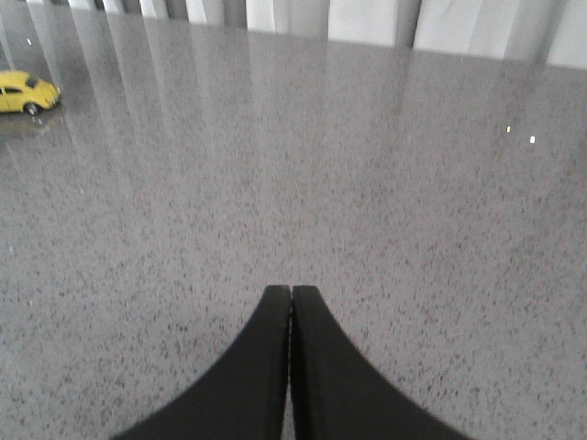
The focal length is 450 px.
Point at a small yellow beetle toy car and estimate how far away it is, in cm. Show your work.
Position in the image: (27, 93)
Edges: (26, 111), (31, 75)
Span in the image = sqrt((31 - 26)^2 + (111 - 75)^2) = 36 px
Physical span: about 4.7 cm
Distance from the camera = focal length * physical span / span in the image = 450 * 4.7 / 36 = 58.8 cm
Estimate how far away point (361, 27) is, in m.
0.70
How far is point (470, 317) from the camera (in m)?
0.33
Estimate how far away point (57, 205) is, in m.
0.42
